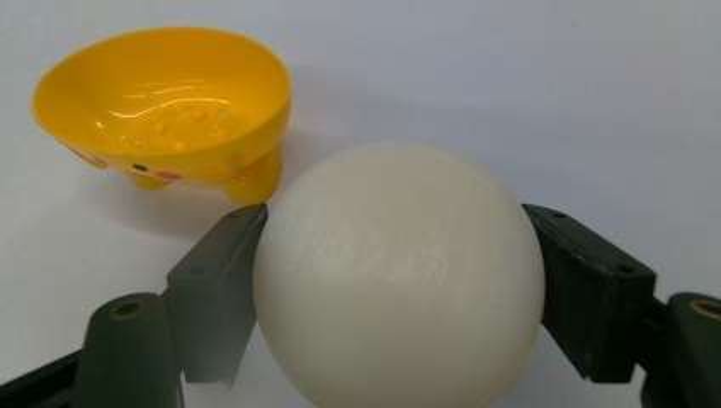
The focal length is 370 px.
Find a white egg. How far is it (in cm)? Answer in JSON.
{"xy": [398, 277], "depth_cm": 7.0}
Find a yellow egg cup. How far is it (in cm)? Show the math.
Pixel: (164, 102)
Endpoints: (148, 188), (173, 27)
Size in the image = √((173 − 148)² + (188 − 27)²) = 163 px
Real size ≈ 8.5 cm
Distance from the camera = focal length × real size ÷ size in the image = 370 × 8.5 ÷ 163 = 19.3 cm
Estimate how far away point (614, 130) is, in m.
0.19
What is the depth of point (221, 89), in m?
0.19
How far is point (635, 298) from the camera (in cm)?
6.5
